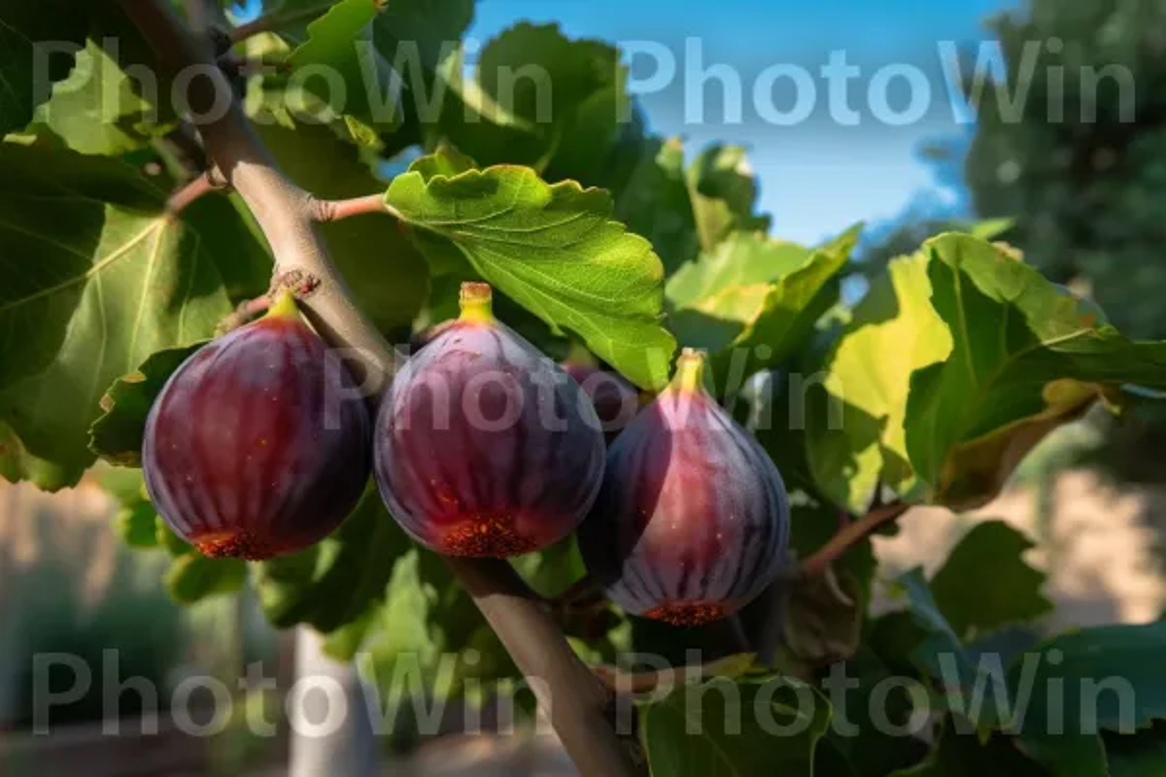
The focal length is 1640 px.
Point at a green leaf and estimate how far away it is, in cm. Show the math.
Pixel: (552, 257)
Endpoints: (414, 171), (675, 344)
Apparent size = √((675 − 414)² + (344 − 171)²) = 313 px
Physical size ≈ 6.9 cm
Depth = focal length × physical size / apparent size = 1640 × 6.9 / 313 = 36.2 cm
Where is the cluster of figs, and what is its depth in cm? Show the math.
Pixel: (471, 459)
Endpoints: (150, 412), (786, 506)
Apparent size = √((786 − 150)² + (506 − 412)²) = 643 px
Physical size ≈ 13.3 cm
Depth = focal length × physical size / apparent size = 1640 × 13.3 / 643 = 33.9 cm
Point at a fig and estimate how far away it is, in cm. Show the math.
Pixel: (686, 509)
Endpoints: (679, 624), (696, 352)
Apparent size = √((696 − 679)² + (624 − 352)²) = 273 px
Physical size ≈ 6.0 cm
Depth = focal length × physical size / apparent size = 1640 × 6.0 / 273 = 36.0 cm
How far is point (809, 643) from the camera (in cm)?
47.4
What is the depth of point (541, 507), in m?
0.34
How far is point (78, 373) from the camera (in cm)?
41.7
